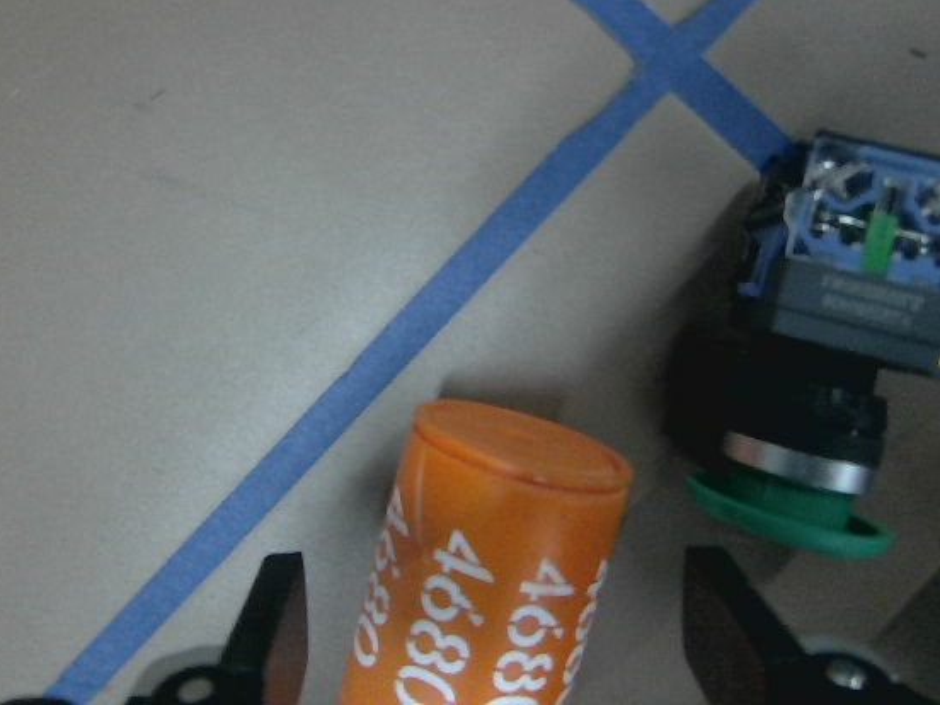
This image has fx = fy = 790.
(1) You're looking through the wrist camera. How would you move to aim straight at the printed orange cylinder in centimeters?
Solution: right: 0.2 cm, up: 2.3 cm
(2) What depth does the camera see the printed orange cylinder at in centimeters?
Solution: 14.1 cm
